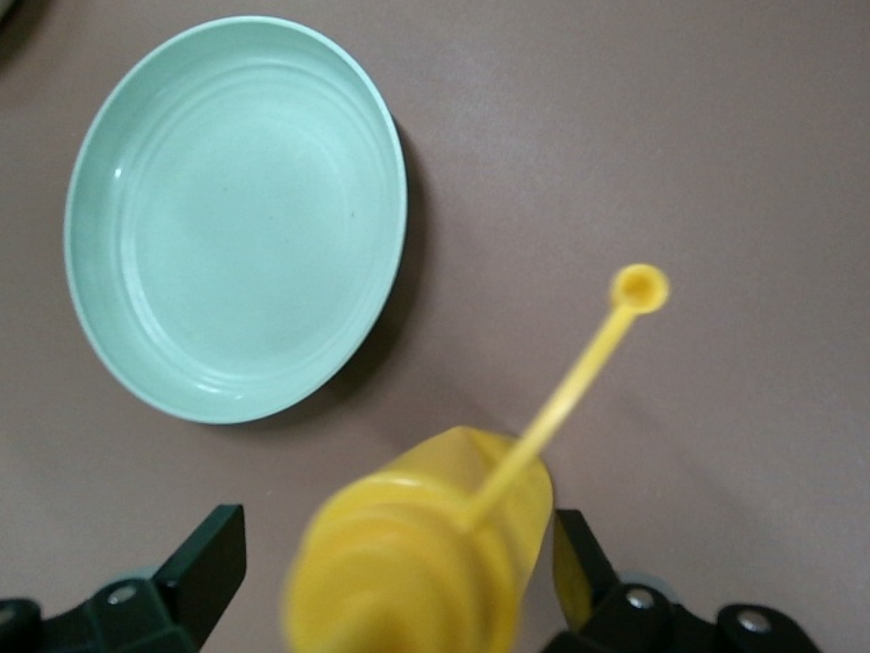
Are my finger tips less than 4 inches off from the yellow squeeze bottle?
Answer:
Yes
